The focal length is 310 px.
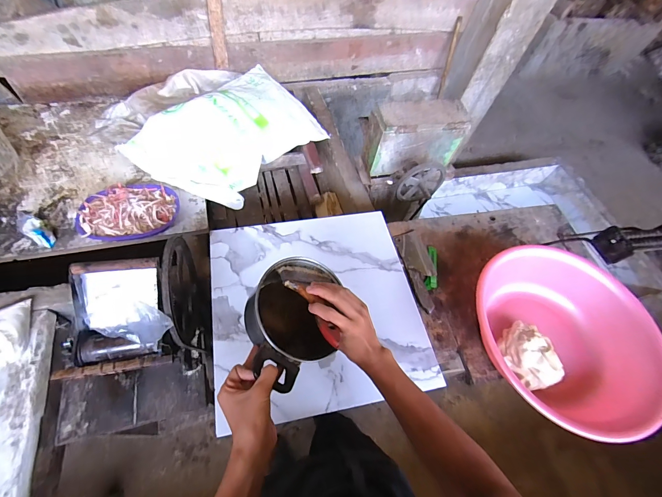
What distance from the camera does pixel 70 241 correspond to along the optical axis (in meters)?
0.986

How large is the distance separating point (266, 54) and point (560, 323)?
5.302ft

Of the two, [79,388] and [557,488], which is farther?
[557,488]

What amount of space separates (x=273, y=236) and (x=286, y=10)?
1171 mm

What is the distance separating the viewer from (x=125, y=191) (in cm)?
102.6

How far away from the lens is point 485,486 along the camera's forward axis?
0.371m

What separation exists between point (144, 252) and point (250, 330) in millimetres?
877

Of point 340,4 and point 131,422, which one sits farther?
point 340,4

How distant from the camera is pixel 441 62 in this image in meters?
1.938

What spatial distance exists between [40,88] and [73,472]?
1524mm

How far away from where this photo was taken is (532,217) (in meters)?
1.041

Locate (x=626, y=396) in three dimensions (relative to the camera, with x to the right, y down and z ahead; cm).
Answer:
(70.0, 35.2, 75.4)

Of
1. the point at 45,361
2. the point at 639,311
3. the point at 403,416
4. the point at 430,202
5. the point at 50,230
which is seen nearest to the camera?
the point at 403,416

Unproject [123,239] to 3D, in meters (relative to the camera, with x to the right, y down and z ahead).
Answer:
(-0.666, -0.028, 0.968)

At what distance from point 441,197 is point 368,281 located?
1.594 metres

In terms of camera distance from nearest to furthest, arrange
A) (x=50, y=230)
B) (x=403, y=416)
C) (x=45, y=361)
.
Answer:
1. (x=403, y=416)
2. (x=45, y=361)
3. (x=50, y=230)

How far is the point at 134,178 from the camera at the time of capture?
1.157m

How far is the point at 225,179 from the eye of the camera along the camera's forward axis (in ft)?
3.772

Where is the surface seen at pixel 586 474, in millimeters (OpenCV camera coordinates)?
(1135, 1008, 1395)

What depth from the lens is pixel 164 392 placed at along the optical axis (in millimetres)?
804

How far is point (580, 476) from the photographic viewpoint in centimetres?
140.2

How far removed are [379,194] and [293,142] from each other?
0.410m

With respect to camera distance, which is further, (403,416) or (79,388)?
(79,388)
